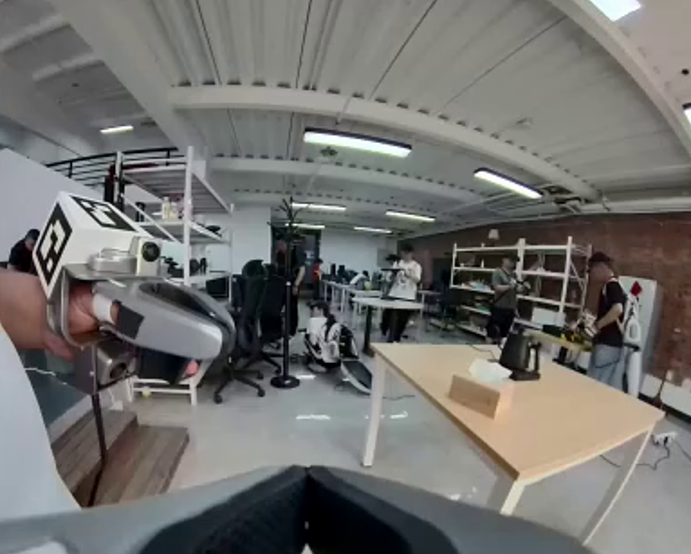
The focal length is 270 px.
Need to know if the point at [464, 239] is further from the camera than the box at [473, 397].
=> Yes
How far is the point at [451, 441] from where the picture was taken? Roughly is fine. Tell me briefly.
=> 1.7 metres or so.
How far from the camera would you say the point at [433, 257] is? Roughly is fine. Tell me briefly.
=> 6.5 metres or so.
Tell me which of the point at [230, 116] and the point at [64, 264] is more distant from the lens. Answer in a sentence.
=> The point at [230, 116], it's more distant.
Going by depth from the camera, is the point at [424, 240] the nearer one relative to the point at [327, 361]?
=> No
